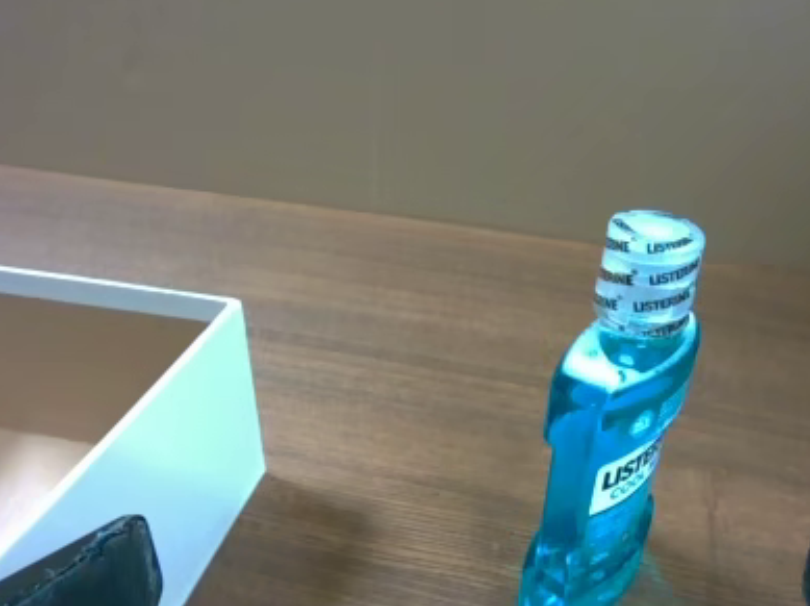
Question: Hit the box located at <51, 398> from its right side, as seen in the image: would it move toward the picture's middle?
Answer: no

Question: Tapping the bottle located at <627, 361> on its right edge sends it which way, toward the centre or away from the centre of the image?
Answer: toward the centre

